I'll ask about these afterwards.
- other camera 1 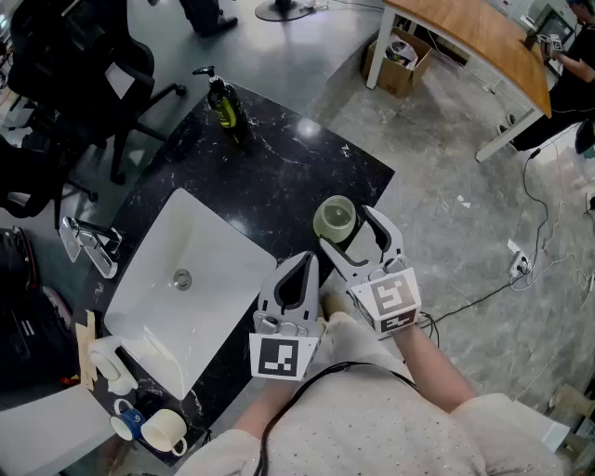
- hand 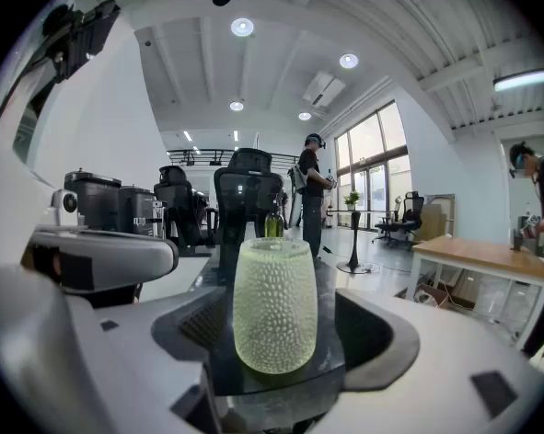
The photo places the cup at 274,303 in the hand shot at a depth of 3.2 in.
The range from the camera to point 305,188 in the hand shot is 63.8 in.
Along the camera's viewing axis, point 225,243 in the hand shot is 40.1 in out.
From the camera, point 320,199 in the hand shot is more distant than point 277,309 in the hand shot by 61.5 in.
